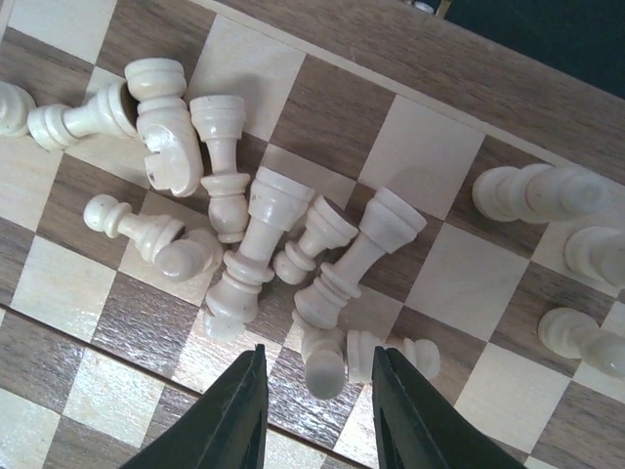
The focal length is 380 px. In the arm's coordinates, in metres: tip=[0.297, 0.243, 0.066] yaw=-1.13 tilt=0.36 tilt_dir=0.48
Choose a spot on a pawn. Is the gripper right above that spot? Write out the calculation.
Pawn: at (569, 332)
Where the gripper would land: (320, 353)
Gap right in the image ~ 0.075 m
Gap up in the image ~ 0.001 m
Image right, in the arm's axes = (cos(yaw), sin(yaw)) = (cos(-1.13), sin(-1.13)) = (0.427, -0.904)
Image up, in the arm's axes = (-sin(yaw), cos(yaw)) = (0.904, 0.427)
Move = gap right * image right + gap up * image up = 0.075 * (0.427, -0.904) + 0.001 * (0.904, 0.427) = (0.033, -0.067) m
New position = tip + move = (0.297, 0.243) + (0.033, -0.067) = (0.330, 0.176) m
Length of the move = sqrt(0.033**2 + (-0.067)**2) = 0.075 m
Lined up (within 0.02 m)? 0.075 >= 0.02, so no
